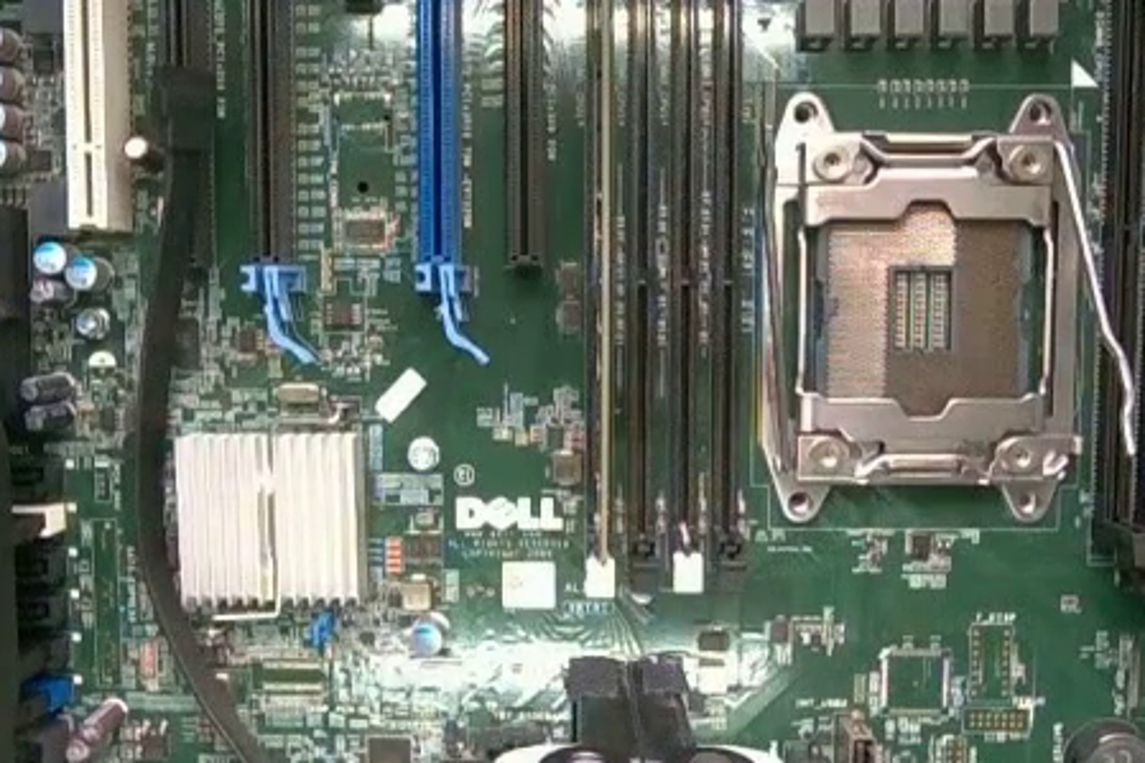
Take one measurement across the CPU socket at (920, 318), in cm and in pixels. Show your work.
Physical size ≈ 8.3 cm
Opposite edges: (920, 136), (920, 483)
Size in pixels = 483 - 136 = 347 px
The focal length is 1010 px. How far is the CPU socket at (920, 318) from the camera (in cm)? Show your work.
Distance = focal length · physical size / size in pixels = 1010 · 8.3 / 347 = 24.2 cm
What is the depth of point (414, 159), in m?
0.247
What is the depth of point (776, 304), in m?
0.239
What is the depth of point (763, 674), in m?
0.253
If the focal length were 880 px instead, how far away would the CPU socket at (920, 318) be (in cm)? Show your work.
Distance = focal length · physical size / size in pixels = 880 · 8.3 / 347 = 21.0 cm
